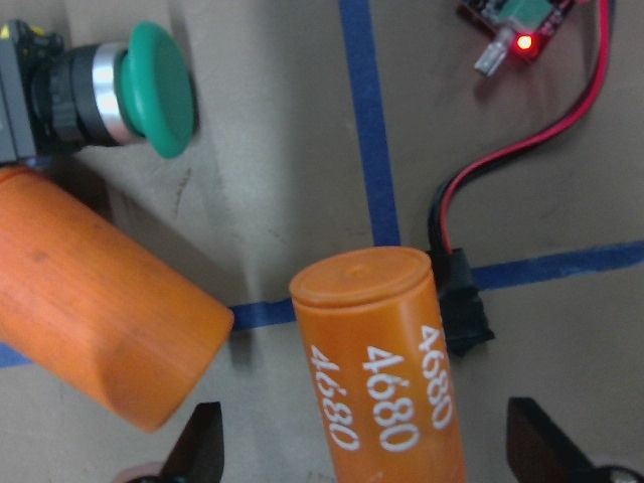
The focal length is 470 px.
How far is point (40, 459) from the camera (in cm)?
18.7
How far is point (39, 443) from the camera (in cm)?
18.6
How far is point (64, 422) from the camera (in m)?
0.18
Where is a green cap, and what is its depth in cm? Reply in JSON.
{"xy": [155, 95], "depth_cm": 13.1}
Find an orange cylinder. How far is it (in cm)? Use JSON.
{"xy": [365, 304], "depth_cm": 12.7}
